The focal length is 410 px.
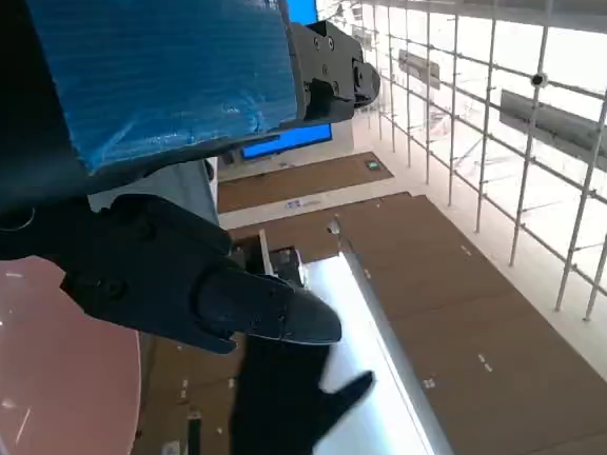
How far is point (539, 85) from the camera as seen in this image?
117.27 inches

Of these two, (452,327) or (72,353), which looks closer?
(72,353)

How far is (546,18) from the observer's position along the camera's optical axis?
9.057 ft

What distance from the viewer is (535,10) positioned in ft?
9.354

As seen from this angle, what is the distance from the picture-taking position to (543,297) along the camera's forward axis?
2.876 m

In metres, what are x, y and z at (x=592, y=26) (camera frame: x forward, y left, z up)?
(2.478, -1.784, 1.238)

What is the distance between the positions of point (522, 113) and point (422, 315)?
1.810m

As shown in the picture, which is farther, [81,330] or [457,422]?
[457,422]

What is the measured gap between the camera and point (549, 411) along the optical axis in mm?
2069

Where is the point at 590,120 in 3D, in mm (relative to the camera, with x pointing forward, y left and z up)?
(2651, -1889, 703)

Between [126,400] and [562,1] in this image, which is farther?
[562,1]

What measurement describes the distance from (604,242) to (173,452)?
2.956 meters

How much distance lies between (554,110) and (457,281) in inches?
55.43

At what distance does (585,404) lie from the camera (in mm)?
2079

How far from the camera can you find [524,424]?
2028 millimetres

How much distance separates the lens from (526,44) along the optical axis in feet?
9.986

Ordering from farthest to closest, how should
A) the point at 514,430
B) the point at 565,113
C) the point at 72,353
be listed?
1. the point at 565,113
2. the point at 514,430
3. the point at 72,353

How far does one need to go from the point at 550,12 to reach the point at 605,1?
371mm

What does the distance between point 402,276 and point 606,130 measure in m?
1.621

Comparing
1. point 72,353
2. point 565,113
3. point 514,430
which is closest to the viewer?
point 72,353

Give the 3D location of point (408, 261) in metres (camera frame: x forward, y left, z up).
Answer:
(3.151, -0.802, -0.262)

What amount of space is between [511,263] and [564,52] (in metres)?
1.554

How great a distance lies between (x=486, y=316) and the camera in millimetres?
2620
